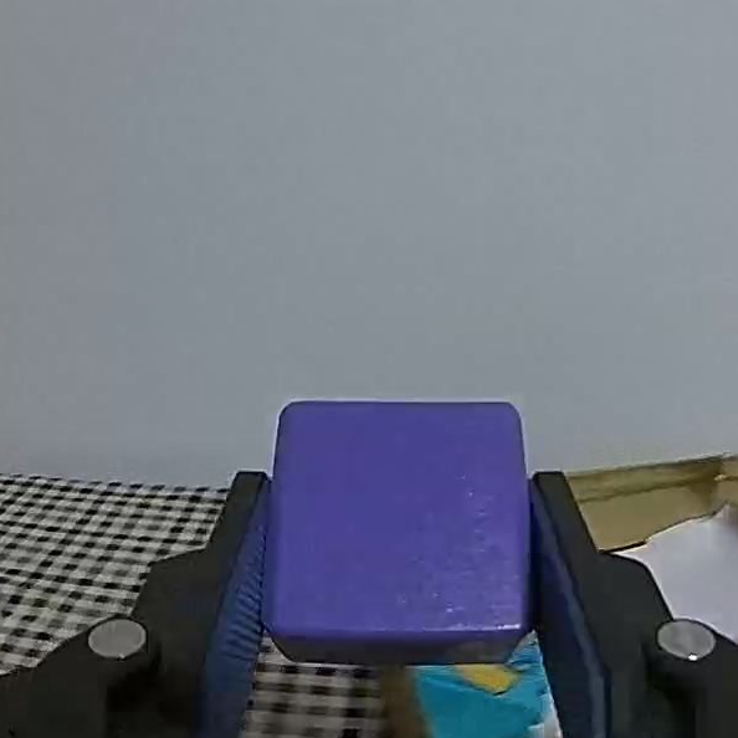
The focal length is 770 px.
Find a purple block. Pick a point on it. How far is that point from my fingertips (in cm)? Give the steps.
Where the fingertips would meet: at (401, 499), depth ~ 12.9 cm
Purple block: at (395, 507), depth ~ 10.7 cm
Ahead = object depth - fingertip depth = 10.7 - 12.9 = -2.2 cm
Right of the fingertips ~ -0.1 cm
Down from the fingertips ~ -0.5 cm
Total distance = sqrt(ahead**2 + right**2 + down**2) = sqrt((-2.2)**2 + (-0.1)**2 + (-0.5)**2) = 2.3 cm
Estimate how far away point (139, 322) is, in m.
0.415
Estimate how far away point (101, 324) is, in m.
0.415
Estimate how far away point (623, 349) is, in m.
0.424
